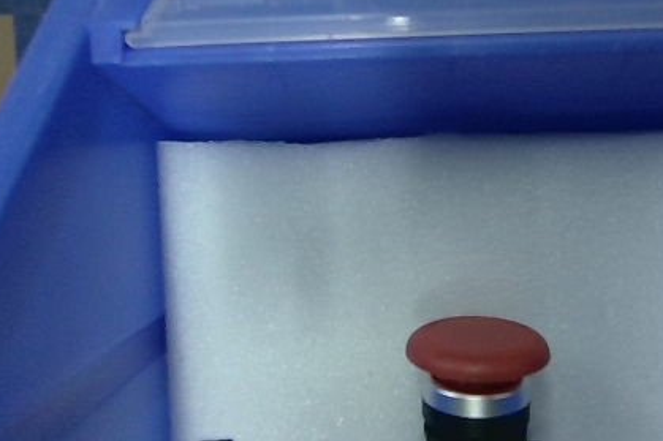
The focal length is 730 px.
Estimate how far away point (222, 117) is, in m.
0.214
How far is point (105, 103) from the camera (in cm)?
19.3
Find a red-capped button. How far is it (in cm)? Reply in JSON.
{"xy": [473, 353], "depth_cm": 19.5}
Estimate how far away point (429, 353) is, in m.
0.198
